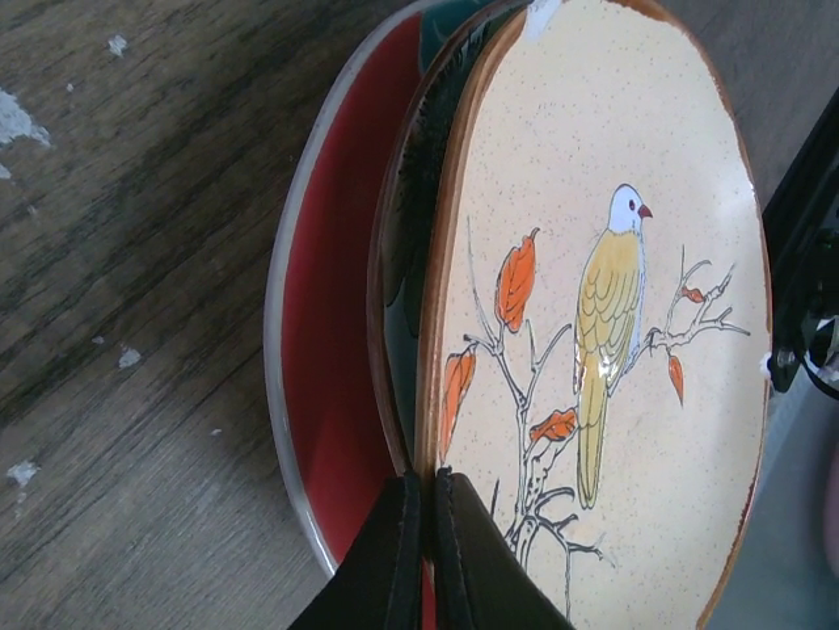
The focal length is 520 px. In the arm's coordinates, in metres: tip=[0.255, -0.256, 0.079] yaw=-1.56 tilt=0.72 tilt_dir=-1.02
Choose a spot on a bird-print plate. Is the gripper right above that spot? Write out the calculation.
Bird-print plate: pixel (595, 331)
Spot straight below the gripper: (364, 469)
Error right in the picture ≈ 0.091 m
Error up in the picture ≈ 0.023 m
Picture right, in the arm's axes = (cos(yaw), sin(yaw)) = (cos(-1.56), sin(-1.56)) = (0.011, -1.000)
Picture up, in the arm's axes = (-sin(yaw), cos(yaw)) = (1.000, 0.011)
Move = error right × picture right + error up × picture up = 0.091 × (0.011, -1.000) + 0.023 × (1.000, 0.011) = (0.024, -0.091) m
Target = tip + move = (0.255, -0.256) + (0.024, -0.091) = (0.279, -0.347) m
Distance to move = √(0.024² + (-0.091)²) = 0.094 m
Lined up (within 0.02 m)? 0.094 ≥ 0.02, so no
